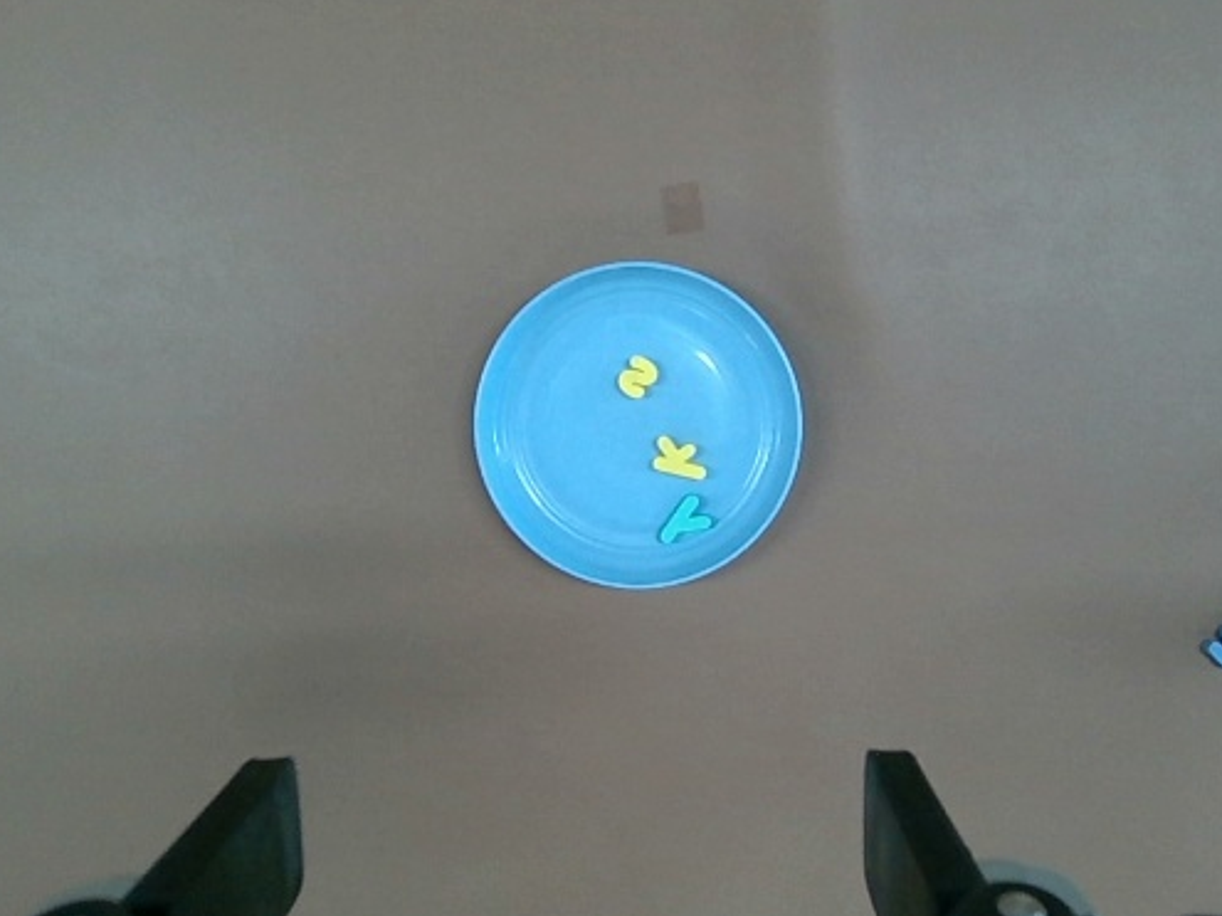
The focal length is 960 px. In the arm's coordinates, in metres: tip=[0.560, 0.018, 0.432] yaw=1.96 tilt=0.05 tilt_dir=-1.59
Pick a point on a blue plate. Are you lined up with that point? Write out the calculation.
Blue plate: at (551, 487)
Where the gripper would land: (661, 463)
Error right in the picture ≈ -0.069 m
Error up in the picture ≈ -0.015 m
Picture right, in the arm's axes = (cos(yaw), sin(yaw)) = (cos(1.96), sin(1.96)) = (-0.379, 0.925)
Picture up, in the arm's axes = (-sin(yaw), cos(yaw)) = (-0.925, -0.379)
Move = error right * picture right + error up * picture up = -0.069 * (-0.379, 0.925) + (-0.015) * (-0.925, -0.379) = (0.040, -0.058) m
Target = tip + move = (0.560, 0.018) + (0.040, -0.058) = (0.600, -0.040) m
Length of the move = sqrt(0.040^2 + (-0.058)^2) = 0.070 m
Lined up (within 0.02 m)? 0.070 >= 0.02, so no
